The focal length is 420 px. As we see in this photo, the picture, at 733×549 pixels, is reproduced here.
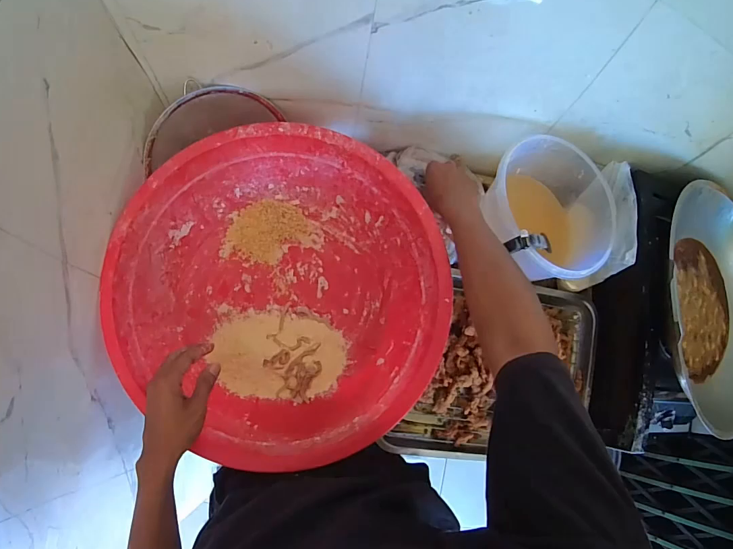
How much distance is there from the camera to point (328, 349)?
0.623 m

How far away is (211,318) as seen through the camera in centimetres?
61.5

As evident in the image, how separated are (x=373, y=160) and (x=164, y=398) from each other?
14.97 inches

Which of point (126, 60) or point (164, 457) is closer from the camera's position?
point (164, 457)

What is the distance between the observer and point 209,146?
1.659ft

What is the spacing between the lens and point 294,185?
0.626m

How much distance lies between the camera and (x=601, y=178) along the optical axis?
1.839ft

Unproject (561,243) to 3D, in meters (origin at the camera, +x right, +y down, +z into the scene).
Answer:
(0.323, -0.050, 0.623)

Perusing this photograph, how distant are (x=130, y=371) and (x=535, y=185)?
0.670m

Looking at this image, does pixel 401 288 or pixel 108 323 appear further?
pixel 401 288

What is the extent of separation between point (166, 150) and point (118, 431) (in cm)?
46.1

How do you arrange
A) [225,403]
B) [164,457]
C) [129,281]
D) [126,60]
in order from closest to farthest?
[164,457]
[126,60]
[129,281]
[225,403]

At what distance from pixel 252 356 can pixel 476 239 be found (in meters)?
0.365

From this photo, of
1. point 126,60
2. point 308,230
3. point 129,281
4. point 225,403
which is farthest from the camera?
point 308,230

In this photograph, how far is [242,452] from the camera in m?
0.445

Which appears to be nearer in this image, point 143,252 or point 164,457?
point 164,457

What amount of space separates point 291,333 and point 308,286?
7.8cm

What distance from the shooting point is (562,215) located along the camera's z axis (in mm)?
638

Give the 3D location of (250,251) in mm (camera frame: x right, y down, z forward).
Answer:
(-183, -36, 640)

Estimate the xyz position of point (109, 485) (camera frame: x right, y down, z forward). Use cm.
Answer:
(-37.7, 33.3, 48.7)

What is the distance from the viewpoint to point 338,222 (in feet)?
2.143

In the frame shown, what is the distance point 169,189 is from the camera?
513mm

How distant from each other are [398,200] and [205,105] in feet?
1.092
